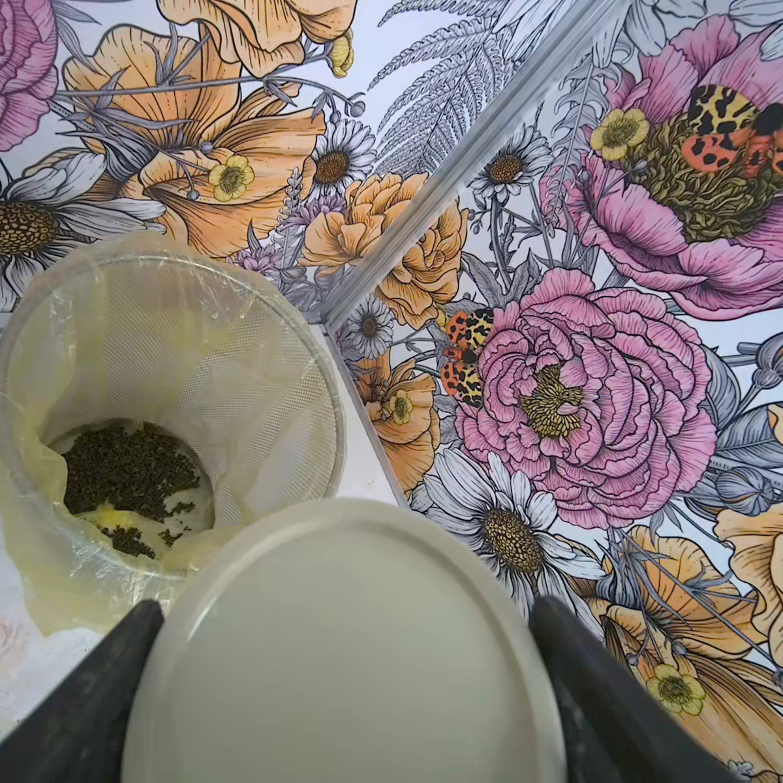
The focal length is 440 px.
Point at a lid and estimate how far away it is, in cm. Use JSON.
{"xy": [344, 659], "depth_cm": 8.1}
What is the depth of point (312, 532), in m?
0.09
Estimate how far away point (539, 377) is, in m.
0.67
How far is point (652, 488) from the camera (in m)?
0.58
